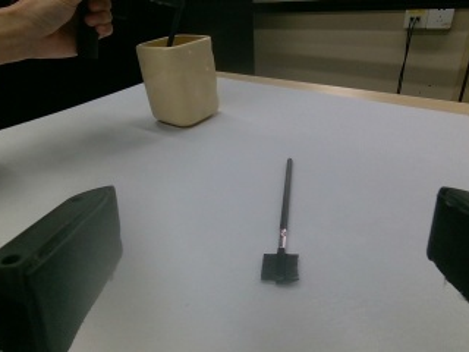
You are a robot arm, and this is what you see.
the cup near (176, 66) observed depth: 40.0 cm
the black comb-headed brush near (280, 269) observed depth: 21.8 cm
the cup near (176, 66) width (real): 10.0 cm
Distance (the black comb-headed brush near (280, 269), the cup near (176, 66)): 29.3 cm
